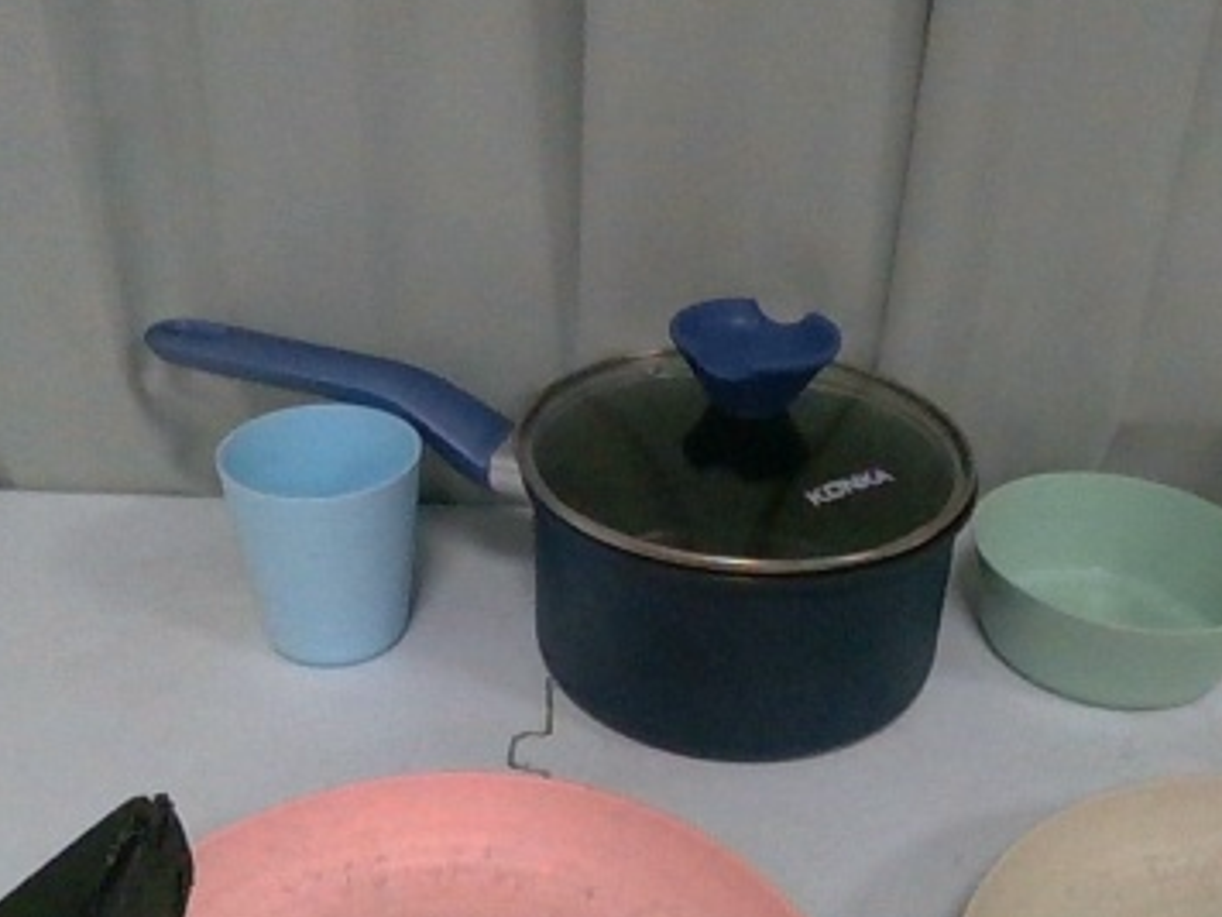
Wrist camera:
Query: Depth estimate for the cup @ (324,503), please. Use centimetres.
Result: ~49.4 cm.
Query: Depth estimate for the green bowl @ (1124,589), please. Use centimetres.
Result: ~59.8 cm.
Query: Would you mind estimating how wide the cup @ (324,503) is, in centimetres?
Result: ~6.5 cm.
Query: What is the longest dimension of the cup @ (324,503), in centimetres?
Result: ~10.3 cm.
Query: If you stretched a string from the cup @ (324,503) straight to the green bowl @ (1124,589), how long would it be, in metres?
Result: ~0.347 m.
